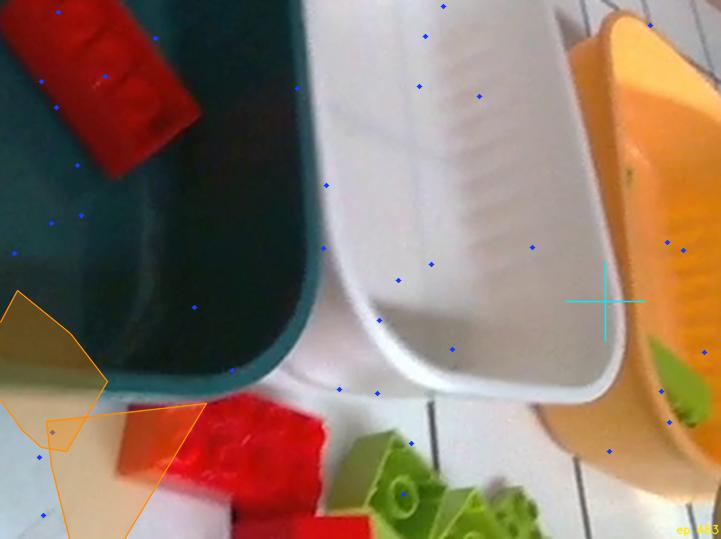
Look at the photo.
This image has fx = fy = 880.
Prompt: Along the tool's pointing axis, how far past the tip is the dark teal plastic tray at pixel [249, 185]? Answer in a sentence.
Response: The gripper's remaining advance to be level with the dark teal plastic tray at pixel [249, 185] is 17.1 centimeters.

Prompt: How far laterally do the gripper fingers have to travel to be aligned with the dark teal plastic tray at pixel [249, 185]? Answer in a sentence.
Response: The arm's lateral step to align the jaws with the dark teal plastic tray at pixel [249, 185] is 0.8 centimeters to the left.

